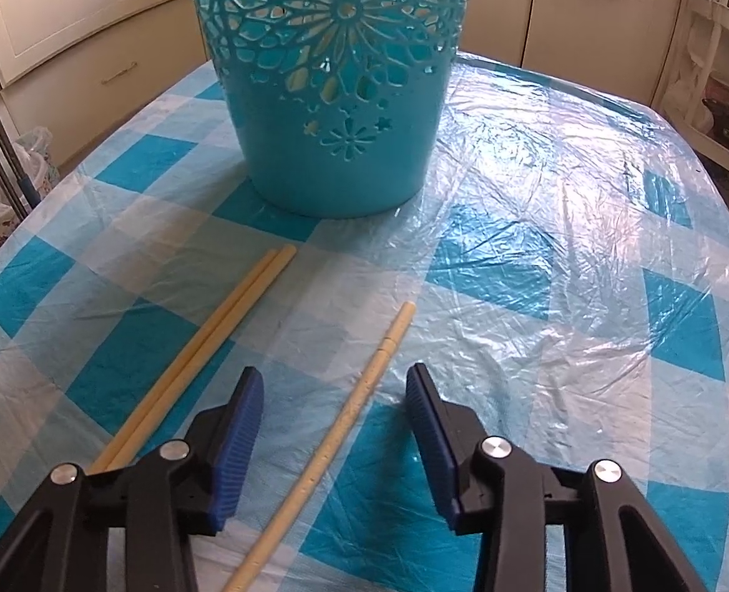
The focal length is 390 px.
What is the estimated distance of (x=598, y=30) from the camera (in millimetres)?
623

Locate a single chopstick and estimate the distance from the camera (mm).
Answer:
(336, 438), 118 mm

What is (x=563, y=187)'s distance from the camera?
0.201 meters

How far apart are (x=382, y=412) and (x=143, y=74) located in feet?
4.482

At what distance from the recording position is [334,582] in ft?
0.292

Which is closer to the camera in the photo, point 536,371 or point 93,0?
point 536,371

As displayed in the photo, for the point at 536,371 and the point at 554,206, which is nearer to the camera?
the point at 536,371

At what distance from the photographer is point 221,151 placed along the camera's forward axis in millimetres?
217

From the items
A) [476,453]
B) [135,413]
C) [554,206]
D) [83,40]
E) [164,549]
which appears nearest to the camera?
[164,549]

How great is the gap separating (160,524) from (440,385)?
10.2 cm

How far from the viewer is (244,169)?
205 mm

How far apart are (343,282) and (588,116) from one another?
268mm

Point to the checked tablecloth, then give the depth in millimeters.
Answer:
(553,264), 166 millimeters

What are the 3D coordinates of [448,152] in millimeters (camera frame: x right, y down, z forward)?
(52, -86, 217)

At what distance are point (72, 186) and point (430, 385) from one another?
0.257 metres

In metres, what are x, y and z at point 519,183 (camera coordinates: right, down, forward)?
(0.090, -0.064, 0.202)

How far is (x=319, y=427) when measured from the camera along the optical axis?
120 millimetres

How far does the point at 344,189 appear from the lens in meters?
0.165

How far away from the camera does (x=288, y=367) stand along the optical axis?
134 millimetres
